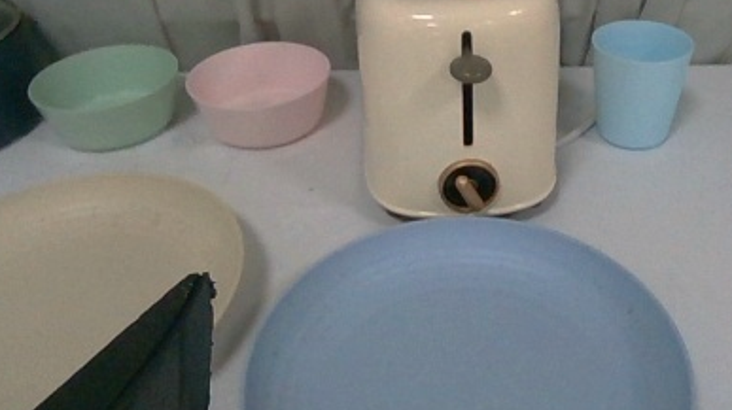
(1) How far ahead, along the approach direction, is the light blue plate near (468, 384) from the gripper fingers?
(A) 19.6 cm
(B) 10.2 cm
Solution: (A)
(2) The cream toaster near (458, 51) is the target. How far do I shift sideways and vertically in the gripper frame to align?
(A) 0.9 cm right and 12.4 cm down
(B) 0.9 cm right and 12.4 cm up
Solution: (A)
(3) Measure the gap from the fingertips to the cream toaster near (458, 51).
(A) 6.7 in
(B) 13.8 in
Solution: (B)
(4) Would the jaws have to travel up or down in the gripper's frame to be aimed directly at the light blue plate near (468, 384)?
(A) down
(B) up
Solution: (A)
